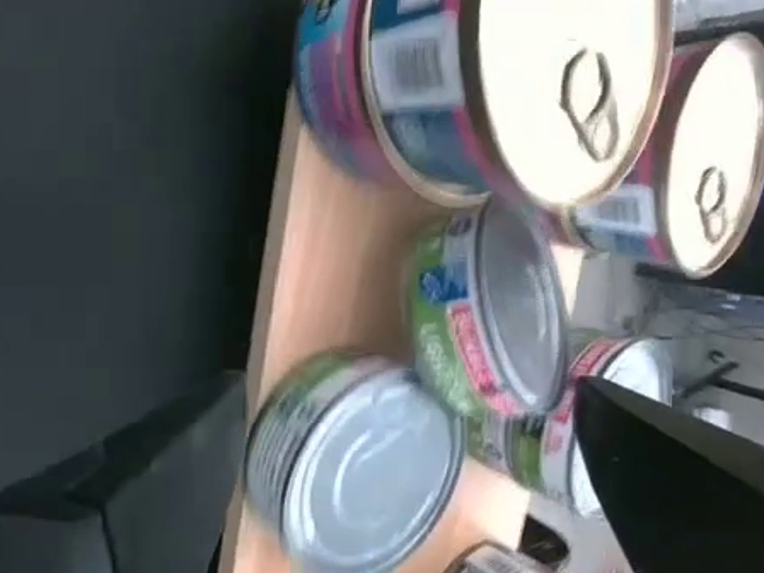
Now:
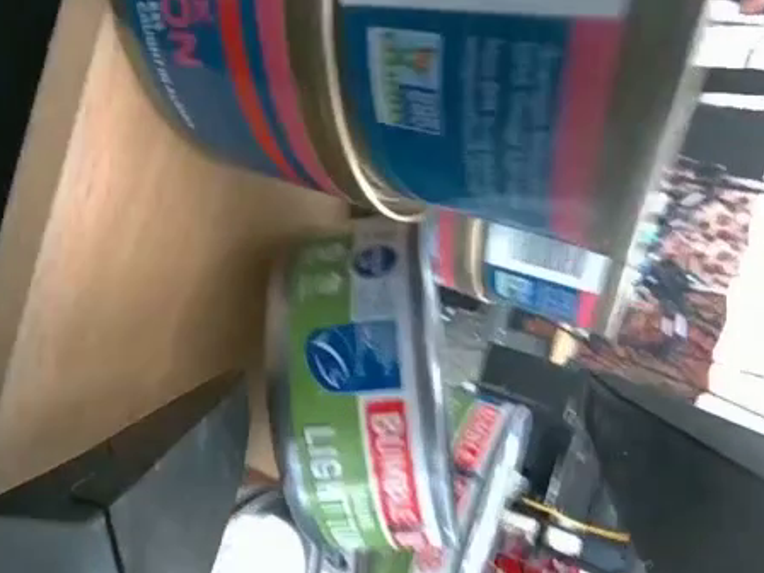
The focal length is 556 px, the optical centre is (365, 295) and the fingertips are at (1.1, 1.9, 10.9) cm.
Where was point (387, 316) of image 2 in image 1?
[462, 257]
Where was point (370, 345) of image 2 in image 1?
[452, 275]
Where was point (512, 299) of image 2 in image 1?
[606, 249]
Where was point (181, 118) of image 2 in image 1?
[346, 164]
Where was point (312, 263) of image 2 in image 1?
[426, 234]
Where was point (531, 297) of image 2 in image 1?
[617, 245]
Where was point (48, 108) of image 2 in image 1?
[283, 176]
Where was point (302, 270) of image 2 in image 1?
[420, 239]
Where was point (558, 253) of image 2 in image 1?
[620, 209]
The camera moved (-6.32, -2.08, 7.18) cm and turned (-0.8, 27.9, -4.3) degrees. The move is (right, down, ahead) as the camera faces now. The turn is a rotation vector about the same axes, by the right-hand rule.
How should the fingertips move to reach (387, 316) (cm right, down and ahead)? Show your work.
Same point in image 1: (462, 257)
Lens distortion: small
Corrected for the turn = (462, 257) rotated by (0.8, -27.9, 4.3) degrees = (188, 245)
Parallax in x = 188 - 387 = -199 px
Pixels from centre = 188 - 365 = -177 px
Depth = (focal length · move right - pixels from centre · move ahead) / parallax = (556 · (-6.32) - (-177) · 7.18) / (-199) = (-3513.92 - (-1270.86)) / (-199) = -2243.06 / (-199) = 11.3 cm
Right of the camera = (x - centre x) · depth / focal length = (387 - 365) · 11.3 / 556 = 0.4 cm
Down from the camera = (y - centre y) · depth / focal length = (316 - 295) · 11.3 / 556 = 0.4 cm
From the fingertips = (right, down, depth) - fingertips = (0.4, 0.4, 11.3) - (1.1, 1.9, 10.9) = (-0.7, -1.5, 0.4) cm
Would closing now pinch that exact spot? maybe
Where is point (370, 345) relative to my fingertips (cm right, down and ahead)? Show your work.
Same point in image 1: (452, 275)
Lens distortion: small
Corrected for the turn = (452, 275) rotated by (0.8, -27.9, 4.3) degrees = (175, 262)
Parallax in x = 175 - 370 = -195 px
Pixels from centre = 175 - 365 = -190 px
Depth = (focal length · move right - pixels from centre · move ahead) / parallax = (556 · (-6.32) - (-190) · 7.18) / (-195) = (-3513.92 - (-1364.2)) / (-195) = -2149.72 / (-195) = 11.0 cm
Right of the camera = (x - centre x) · depth / focal length = (370 - 365) · 11.0 / 556 = 0.1 cm
Down from the camera = (y - centre y) · depth / focal length = (345 - 295) · 11.0 / 556 = 1.0 cm
From the fingertips = (right, down, depth) - fingertips = (0.1, 1.0, 11.0) - (1.1, 1.9, 10.9) = (-1.0, -0.9, 0.1) cm
Would closing now pinch that exact spot? yes
